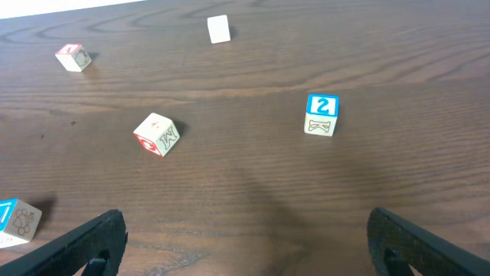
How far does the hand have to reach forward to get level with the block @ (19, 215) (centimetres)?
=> 9.6
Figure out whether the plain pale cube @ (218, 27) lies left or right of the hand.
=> left
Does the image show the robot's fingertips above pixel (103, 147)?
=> no
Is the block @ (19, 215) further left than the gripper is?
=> yes
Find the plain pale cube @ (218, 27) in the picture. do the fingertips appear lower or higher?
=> lower
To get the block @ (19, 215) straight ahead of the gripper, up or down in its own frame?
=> down
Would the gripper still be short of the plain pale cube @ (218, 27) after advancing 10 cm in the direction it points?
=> yes
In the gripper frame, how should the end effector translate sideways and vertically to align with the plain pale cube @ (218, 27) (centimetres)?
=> 4.0 left, 6.5 up
